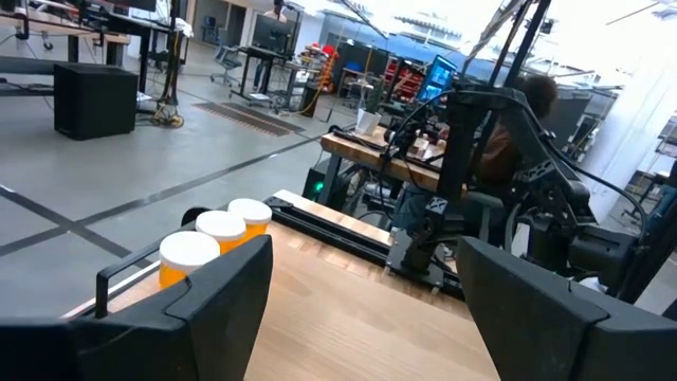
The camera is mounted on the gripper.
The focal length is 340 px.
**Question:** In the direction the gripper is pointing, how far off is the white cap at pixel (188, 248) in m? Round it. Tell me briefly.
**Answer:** Close to 0.14 m.

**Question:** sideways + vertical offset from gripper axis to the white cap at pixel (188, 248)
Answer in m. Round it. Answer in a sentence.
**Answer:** It's 0.13 m left and 0.08 m down in the gripper's frame.

